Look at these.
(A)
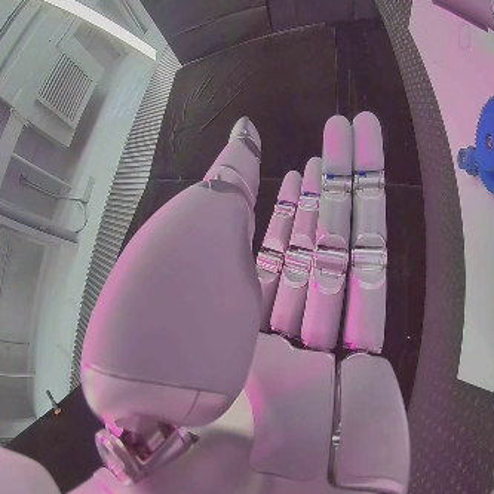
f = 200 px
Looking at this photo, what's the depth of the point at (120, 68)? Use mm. approximately 1587 millimeters
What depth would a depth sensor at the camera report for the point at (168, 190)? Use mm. approximately 956 millimeters
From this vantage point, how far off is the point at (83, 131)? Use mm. approximately 1501 millimeters
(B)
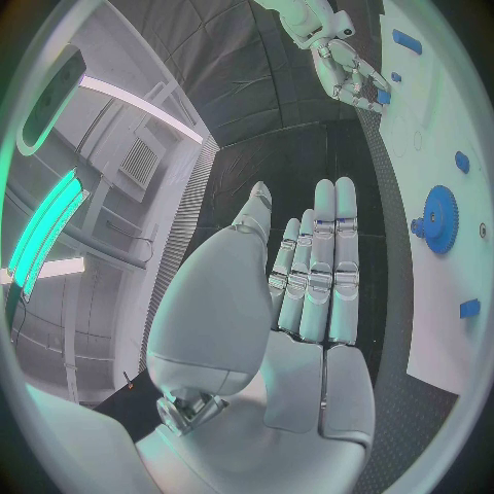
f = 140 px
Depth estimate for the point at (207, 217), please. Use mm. approximately 1092 millimeters
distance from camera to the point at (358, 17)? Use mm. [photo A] approximately 708 millimeters
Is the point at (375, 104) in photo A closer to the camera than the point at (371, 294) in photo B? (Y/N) N
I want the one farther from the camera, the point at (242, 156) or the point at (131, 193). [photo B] the point at (131, 193)
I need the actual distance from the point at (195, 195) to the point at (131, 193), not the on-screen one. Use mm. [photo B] approximately 1190 millimeters
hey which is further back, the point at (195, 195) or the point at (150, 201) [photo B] the point at (150, 201)
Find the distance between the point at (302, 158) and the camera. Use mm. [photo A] approximately 729 millimeters
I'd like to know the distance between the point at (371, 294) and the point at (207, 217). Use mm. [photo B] approximately 1157 millimeters
